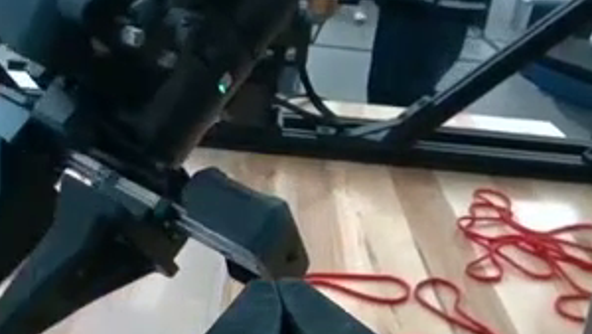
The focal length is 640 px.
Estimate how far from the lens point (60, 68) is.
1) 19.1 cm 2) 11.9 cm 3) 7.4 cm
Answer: 1)
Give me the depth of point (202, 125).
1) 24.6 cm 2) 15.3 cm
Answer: 1)
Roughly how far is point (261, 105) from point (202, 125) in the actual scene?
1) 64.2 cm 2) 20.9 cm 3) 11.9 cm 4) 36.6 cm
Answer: 4)
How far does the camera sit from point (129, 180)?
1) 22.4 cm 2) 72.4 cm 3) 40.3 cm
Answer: 1)
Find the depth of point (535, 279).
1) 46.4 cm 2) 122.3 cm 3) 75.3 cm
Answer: 1)
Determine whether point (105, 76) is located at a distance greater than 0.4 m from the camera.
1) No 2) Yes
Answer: 1)
